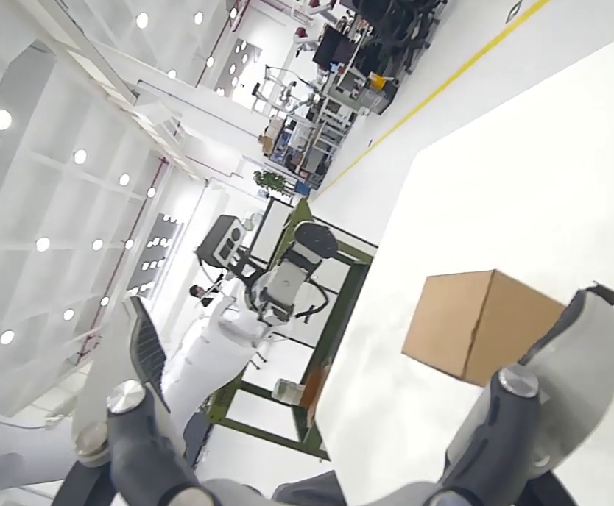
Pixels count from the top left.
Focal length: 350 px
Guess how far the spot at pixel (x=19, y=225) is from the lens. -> 460 centimetres
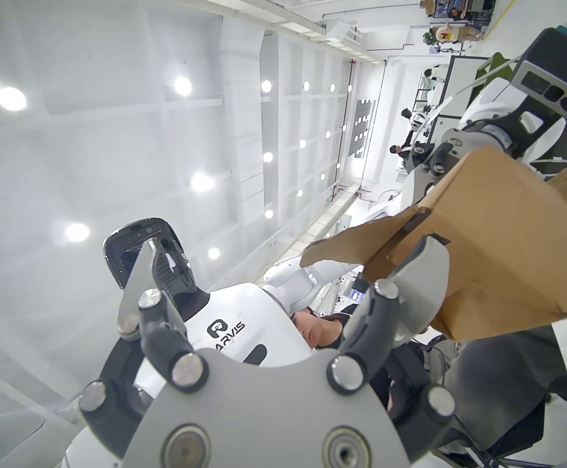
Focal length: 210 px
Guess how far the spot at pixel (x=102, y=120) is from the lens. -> 284 centimetres
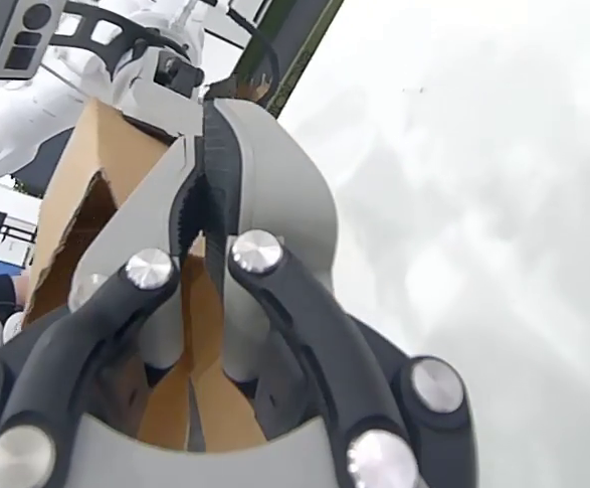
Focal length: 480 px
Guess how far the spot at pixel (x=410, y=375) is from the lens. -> 8 centimetres
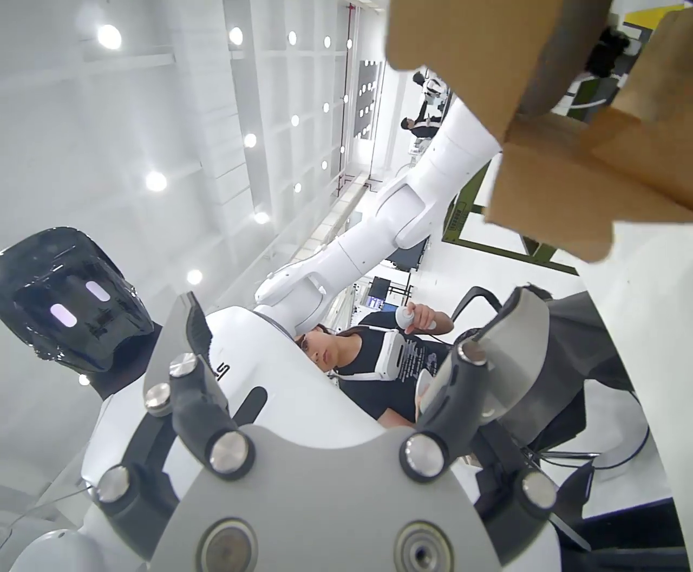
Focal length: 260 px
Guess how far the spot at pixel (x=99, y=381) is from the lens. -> 37 centimetres
